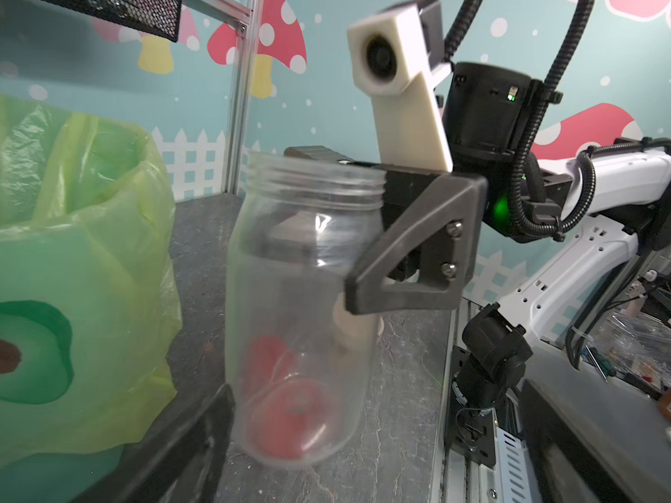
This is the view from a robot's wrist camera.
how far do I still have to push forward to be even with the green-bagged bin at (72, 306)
about 41 millimeters

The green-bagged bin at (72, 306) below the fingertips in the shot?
no

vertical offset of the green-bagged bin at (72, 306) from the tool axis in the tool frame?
5 millimeters up

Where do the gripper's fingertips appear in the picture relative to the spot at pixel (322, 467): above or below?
above

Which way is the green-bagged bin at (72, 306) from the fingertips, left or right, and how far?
138 millimeters left

